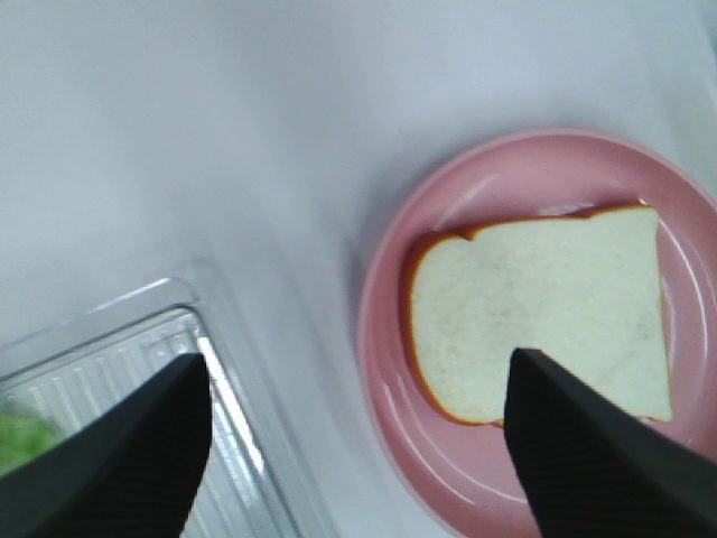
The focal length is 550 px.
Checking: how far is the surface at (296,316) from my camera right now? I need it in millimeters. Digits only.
280
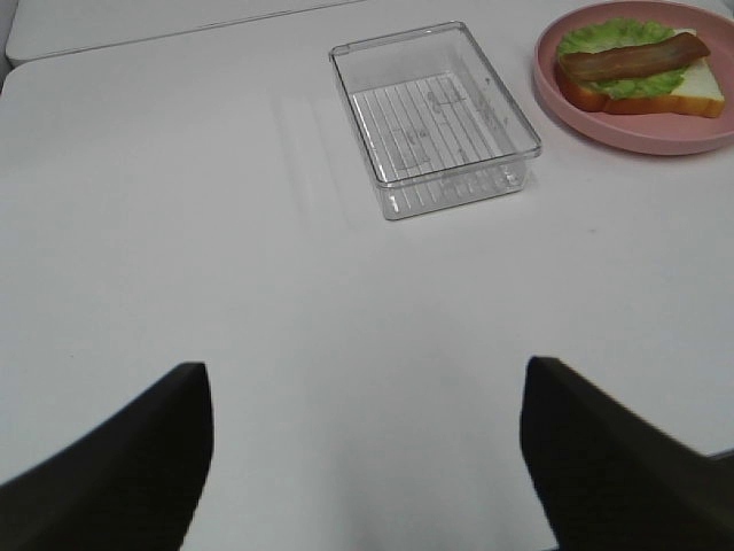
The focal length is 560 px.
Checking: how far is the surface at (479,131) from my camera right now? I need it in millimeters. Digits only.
523
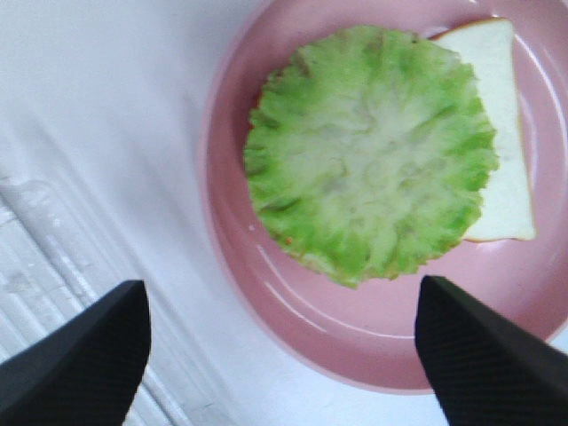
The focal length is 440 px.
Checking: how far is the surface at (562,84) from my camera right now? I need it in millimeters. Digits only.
219
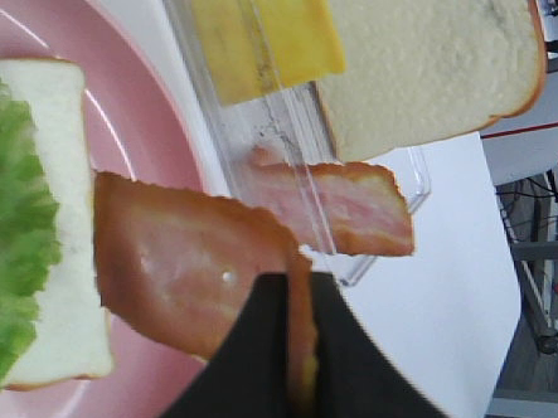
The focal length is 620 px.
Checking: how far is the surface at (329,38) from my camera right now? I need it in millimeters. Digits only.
246
